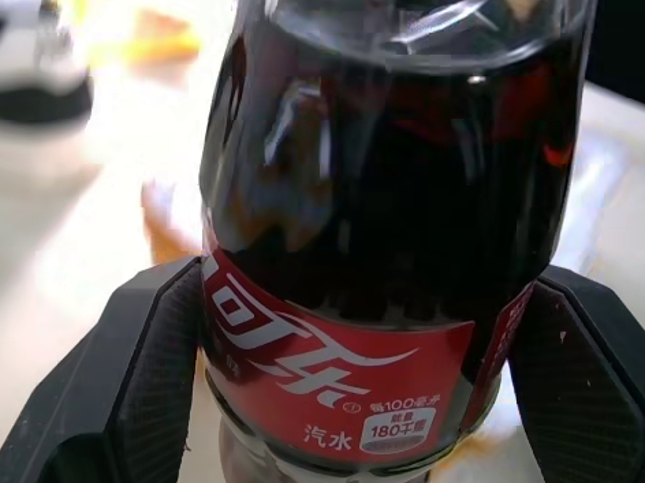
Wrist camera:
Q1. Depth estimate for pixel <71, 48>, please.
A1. 27.4 cm

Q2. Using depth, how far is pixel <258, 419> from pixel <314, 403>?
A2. 1.2 cm

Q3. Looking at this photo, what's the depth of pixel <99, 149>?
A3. 32.3 cm

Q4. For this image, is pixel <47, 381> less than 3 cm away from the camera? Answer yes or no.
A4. No

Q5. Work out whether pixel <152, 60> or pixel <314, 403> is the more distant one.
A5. Pixel <152, 60>

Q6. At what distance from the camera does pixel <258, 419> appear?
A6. 8.1 cm

